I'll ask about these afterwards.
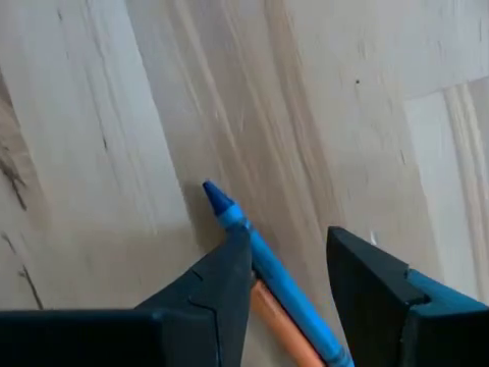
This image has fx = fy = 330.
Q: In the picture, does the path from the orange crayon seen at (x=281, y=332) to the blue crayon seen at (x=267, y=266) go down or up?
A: Up.
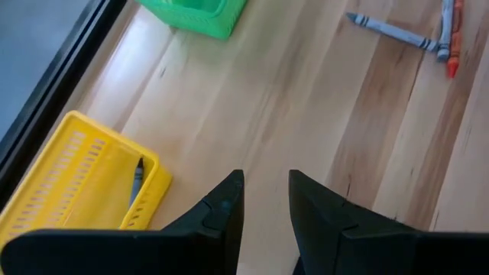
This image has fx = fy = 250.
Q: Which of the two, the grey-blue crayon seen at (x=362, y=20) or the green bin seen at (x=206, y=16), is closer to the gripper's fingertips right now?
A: The green bin.
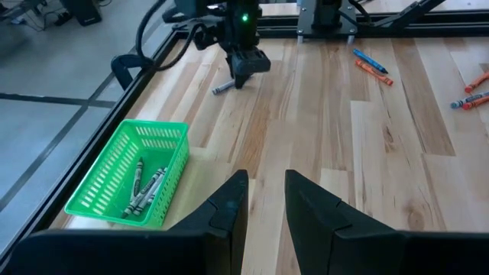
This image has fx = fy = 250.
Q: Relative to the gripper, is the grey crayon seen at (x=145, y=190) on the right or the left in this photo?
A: Left.
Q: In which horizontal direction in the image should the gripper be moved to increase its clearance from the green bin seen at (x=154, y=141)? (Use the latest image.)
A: Right.
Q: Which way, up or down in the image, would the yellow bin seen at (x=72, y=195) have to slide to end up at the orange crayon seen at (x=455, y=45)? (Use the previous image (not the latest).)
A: Up.
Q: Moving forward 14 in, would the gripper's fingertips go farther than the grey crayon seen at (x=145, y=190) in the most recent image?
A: Yes.
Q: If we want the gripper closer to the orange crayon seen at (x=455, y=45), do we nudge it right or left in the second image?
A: Right.
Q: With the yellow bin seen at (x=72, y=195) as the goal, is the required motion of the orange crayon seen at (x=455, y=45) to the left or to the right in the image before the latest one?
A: Left.
